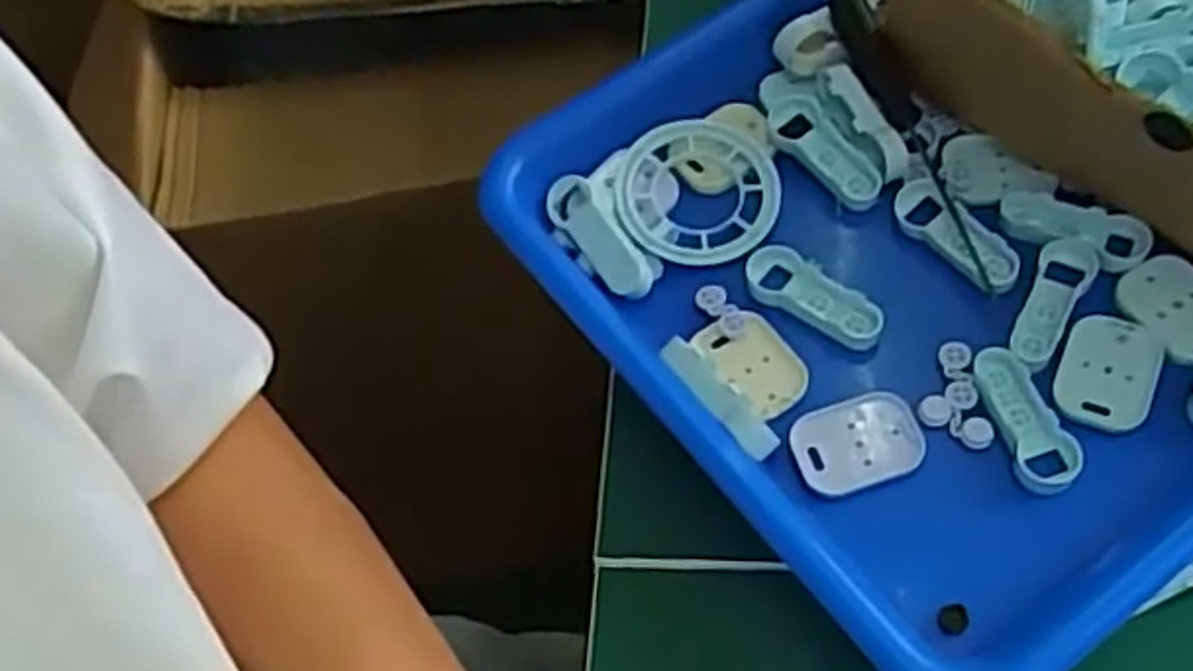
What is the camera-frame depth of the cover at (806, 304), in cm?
37.2
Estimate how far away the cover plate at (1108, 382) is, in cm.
35.1
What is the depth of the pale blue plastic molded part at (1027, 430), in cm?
34.5
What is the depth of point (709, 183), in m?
0.390
